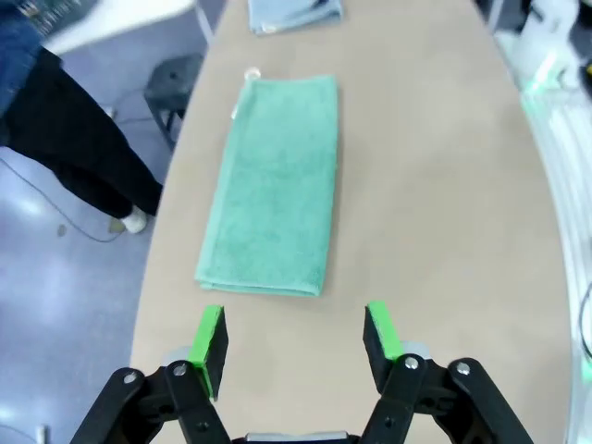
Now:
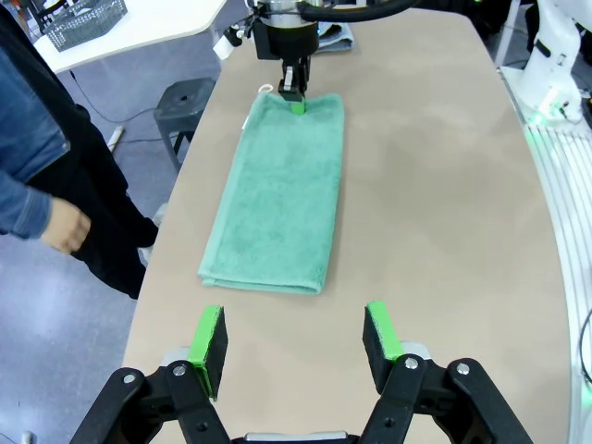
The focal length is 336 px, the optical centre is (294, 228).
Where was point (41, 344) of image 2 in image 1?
[49, 335]
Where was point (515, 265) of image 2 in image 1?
[514, 246]
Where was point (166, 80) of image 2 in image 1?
[153, 59]
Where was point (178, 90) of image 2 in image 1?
[166, 67]
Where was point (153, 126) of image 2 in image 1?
[143, 106]
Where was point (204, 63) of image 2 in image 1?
[191, 39]
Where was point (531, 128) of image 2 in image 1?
[528, 97]
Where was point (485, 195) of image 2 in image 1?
[482, 174]
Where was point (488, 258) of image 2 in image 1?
[487, 239]
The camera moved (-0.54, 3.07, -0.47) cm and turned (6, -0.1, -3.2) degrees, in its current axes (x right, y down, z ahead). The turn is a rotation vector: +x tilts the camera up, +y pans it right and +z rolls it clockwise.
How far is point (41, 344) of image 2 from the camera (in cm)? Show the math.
Match in image 1: (49, 335)
Lens distortion: too large to triangulate
Estimated depth ~ 132.5 cm
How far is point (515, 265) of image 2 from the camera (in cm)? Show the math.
Match in image 1: (514, 246)
Lens distortion: too large to triangulate
Estimated depth ~ 38.5 cm
